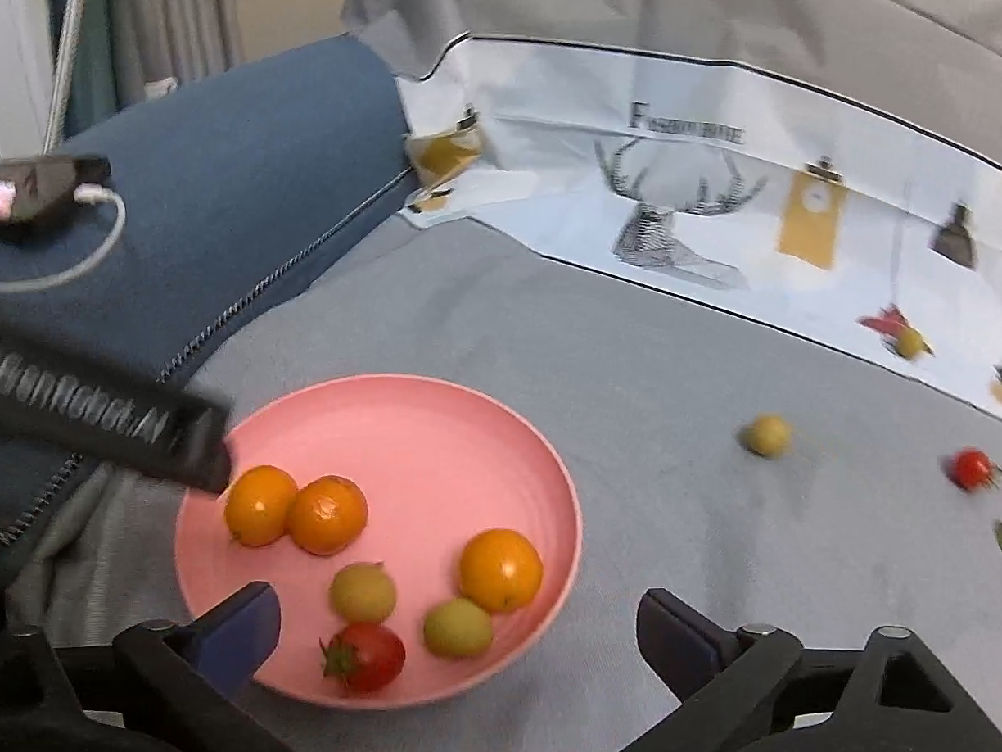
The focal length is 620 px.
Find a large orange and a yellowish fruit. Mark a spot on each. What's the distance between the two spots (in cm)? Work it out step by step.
Large orange: at (498, 564), depth ≈ 26.6 cm
Yellowish fruit: at (767, 437), depth ≈ 35.1 cm
Difference across the image ≈ 18.5 cm
Depth difference = 35.1 - 26.6 = 8.5 cm
Straight-line distance = sqrt(difference across the image^2 + depth difference^2) = sqrt(18.5^2 + 8.5^2) = 20.4 cm
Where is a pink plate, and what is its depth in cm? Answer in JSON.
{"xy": [444, 464], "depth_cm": 33.6}
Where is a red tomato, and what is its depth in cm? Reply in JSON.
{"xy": [367, 656], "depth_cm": 24.2}
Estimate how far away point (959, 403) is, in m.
0.386
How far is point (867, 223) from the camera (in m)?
0.493
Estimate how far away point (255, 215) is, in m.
0.395
